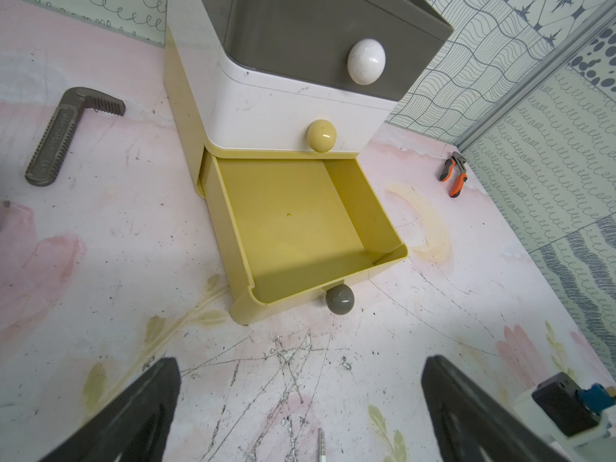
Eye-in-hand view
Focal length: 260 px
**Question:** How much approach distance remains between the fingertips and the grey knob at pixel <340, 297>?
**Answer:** 13.2 cm

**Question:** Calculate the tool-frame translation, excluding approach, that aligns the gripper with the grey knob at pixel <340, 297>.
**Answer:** right: 3.9 cm and down: 8.4 cm

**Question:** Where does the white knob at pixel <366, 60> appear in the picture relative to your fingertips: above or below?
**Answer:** above

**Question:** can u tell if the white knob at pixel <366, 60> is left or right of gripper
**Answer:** right

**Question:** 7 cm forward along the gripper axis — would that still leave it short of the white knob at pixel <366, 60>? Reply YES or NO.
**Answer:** YES

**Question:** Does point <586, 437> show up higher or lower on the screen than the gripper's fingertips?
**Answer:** lower

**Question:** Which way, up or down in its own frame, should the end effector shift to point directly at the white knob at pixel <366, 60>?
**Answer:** up

